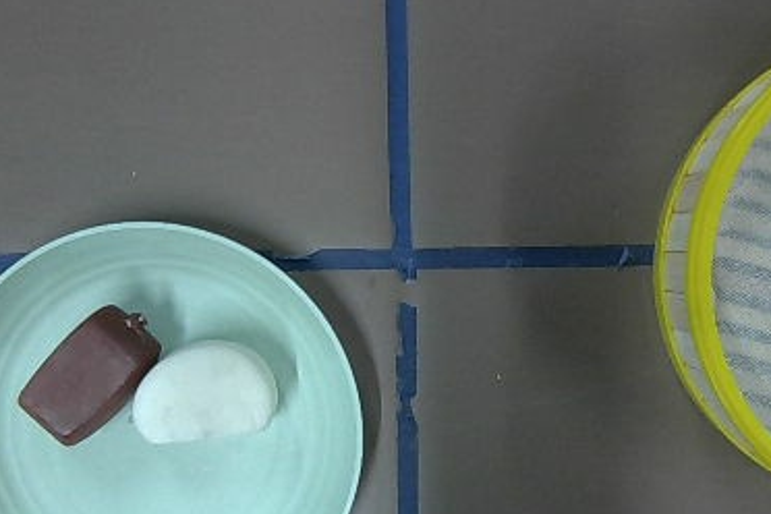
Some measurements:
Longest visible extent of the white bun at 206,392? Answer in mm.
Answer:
63
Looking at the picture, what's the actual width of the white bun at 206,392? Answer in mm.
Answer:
44
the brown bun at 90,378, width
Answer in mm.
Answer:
40
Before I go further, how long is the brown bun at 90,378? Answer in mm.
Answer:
64
